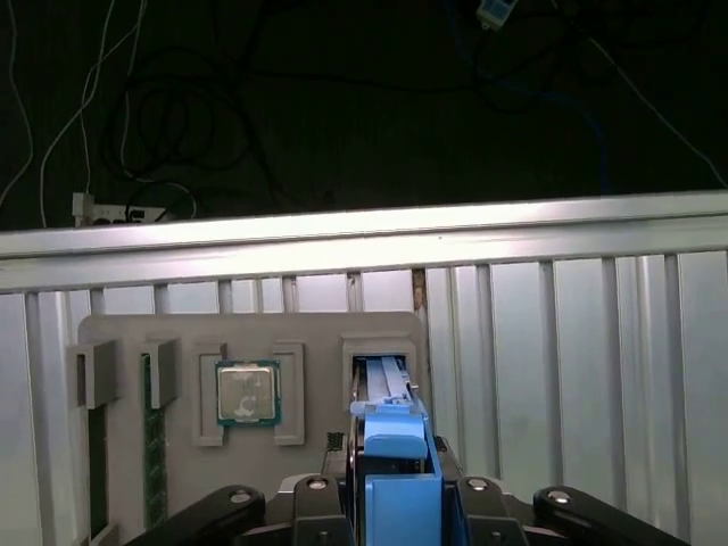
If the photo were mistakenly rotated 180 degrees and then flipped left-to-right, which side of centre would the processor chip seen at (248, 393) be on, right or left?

Left

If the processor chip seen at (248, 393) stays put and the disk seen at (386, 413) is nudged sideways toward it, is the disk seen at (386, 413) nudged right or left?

Left

